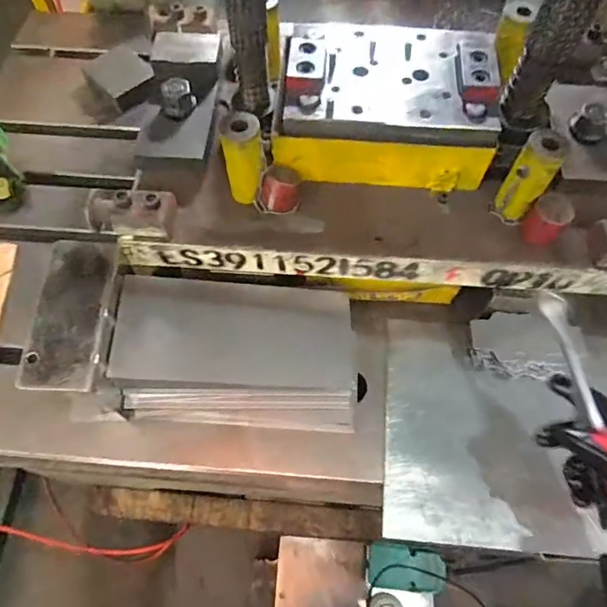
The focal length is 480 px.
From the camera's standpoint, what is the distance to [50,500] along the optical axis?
1482mm

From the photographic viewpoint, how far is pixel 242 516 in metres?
1.193

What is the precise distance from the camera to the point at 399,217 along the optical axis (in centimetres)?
52.9

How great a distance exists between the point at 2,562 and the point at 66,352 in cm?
128.4

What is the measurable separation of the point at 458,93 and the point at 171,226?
333 mm

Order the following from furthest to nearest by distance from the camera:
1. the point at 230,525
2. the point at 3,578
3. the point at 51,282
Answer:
the point at 3,578
the point at 230,525
the point at 51,282

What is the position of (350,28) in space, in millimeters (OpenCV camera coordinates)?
(55, -321, 570)

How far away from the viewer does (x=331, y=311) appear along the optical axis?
56.8cm

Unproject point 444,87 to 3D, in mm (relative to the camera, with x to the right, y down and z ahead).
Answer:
(149, -228, 515)

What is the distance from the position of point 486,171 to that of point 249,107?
279 mm

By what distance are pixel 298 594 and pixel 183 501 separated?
0.372 metres

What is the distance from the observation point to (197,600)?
1.265 metres

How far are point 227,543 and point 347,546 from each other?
0.328 meters

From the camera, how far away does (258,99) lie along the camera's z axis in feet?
1.836

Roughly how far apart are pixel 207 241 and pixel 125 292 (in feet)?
0.341

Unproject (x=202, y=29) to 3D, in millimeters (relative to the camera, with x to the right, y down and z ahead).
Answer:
(-136, -368, 655)

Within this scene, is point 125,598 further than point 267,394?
Yes

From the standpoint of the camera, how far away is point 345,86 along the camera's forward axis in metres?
0.518

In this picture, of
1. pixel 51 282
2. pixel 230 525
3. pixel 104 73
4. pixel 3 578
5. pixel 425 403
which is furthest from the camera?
pixel 3 578

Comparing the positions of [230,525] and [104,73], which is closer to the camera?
[104,73]

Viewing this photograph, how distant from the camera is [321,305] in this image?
0.571 m

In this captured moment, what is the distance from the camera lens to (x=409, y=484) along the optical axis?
1.773 ft

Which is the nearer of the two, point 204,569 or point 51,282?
point 51,282
